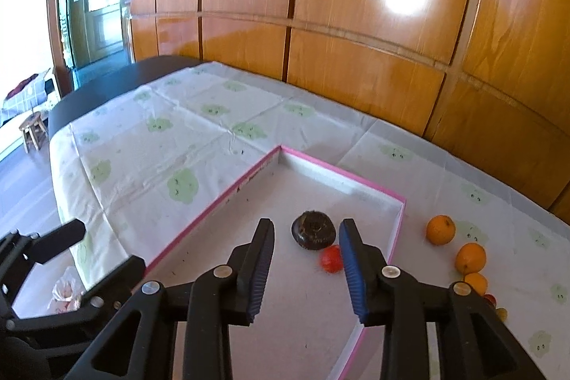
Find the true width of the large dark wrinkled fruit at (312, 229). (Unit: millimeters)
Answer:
42
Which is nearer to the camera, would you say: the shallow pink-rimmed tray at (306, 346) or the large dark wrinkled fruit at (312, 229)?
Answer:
shallow pink-rimmed tray
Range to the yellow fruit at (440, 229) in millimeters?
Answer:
263
